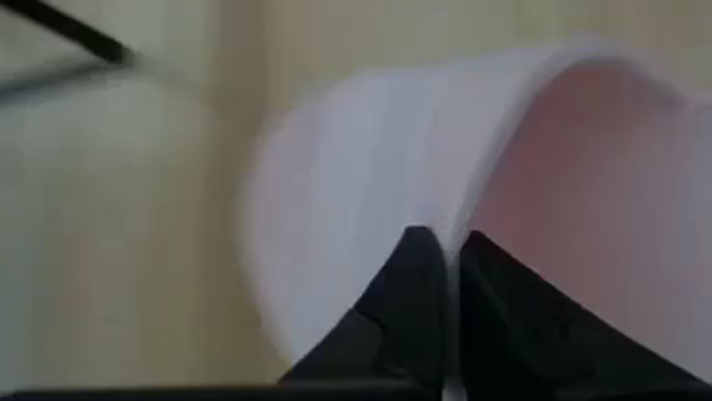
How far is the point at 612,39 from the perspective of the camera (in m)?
0.192

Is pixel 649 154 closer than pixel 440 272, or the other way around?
pixel 440 272

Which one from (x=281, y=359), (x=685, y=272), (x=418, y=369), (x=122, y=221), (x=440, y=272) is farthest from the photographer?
(x=122, y=221)

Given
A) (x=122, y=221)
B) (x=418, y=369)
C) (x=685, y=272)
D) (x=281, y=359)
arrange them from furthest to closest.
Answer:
1. (x=122, y=221)
2. (x=281, y=359)
3. (x=685, y=272)
4. (x=418, y=369)

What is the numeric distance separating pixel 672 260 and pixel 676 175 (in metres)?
0.024

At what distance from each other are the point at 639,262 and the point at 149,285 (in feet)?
0.579

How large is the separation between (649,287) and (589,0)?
93 mm

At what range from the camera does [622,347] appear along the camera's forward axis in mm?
65

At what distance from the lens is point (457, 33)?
215 millimetres

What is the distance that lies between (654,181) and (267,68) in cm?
14.7

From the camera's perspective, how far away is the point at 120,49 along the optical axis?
0.282 meters

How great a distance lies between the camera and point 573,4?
19.9 cm

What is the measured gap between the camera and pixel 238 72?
0.825 feet

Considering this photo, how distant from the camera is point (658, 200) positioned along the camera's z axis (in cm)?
17.4

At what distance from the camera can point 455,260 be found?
0.093m

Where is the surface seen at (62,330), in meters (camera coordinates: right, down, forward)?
(-0.118, 0.052, 0.263)

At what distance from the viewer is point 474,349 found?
85 millimetres

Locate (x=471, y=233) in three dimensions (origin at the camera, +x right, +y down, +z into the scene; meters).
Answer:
(0.019, 0.005, 0.102)

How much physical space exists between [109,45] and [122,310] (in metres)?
0.119

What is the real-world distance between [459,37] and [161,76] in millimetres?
131

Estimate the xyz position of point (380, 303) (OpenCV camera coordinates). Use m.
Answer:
(0.003, 0.012, 0.077)

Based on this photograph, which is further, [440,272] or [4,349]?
[4,349]
